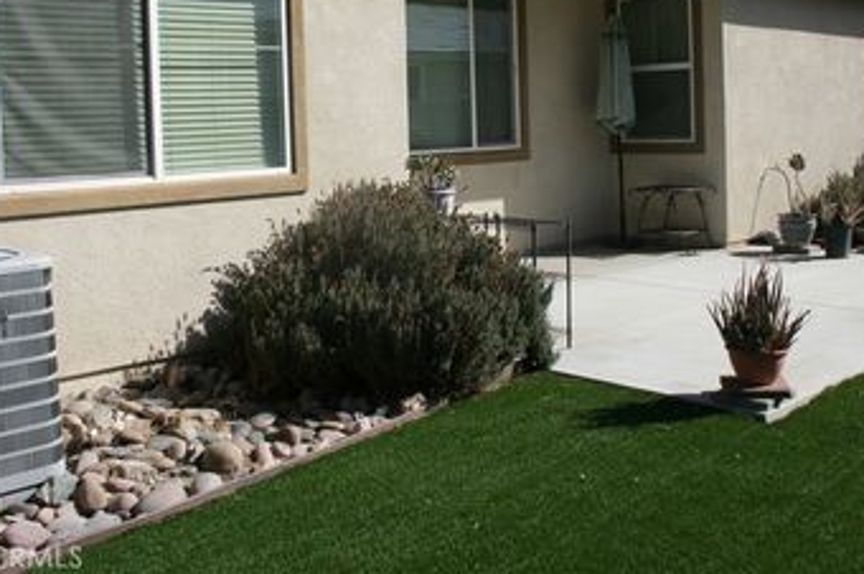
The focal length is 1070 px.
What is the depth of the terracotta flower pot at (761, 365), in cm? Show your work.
Opposite edges: (727, 354), (787, 355)
Physical size ≈ 32.6 cm
Apparent size = √((787 − 727)² + (355 − 354)²) = 60 px
Depth = focal length × physical size ÷ apparent size = 1070 × 32.6 ÷ 60 = 581.4 cm
